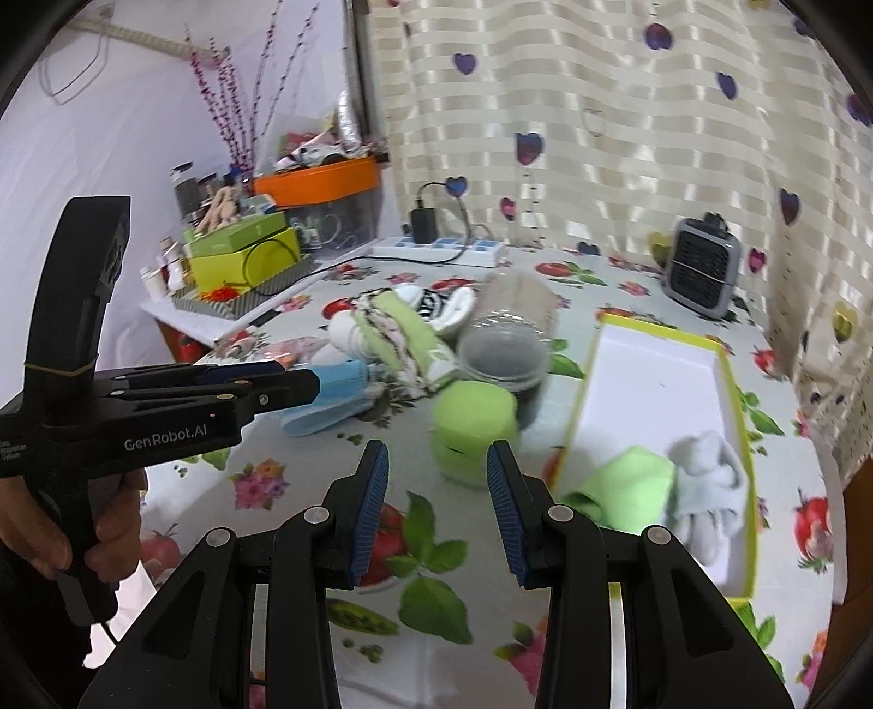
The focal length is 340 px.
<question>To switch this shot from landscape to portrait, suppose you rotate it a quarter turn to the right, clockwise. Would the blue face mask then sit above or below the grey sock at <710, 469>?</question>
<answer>above</answer>
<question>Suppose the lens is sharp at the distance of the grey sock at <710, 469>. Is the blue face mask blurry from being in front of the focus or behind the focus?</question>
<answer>behind the focus</answer>
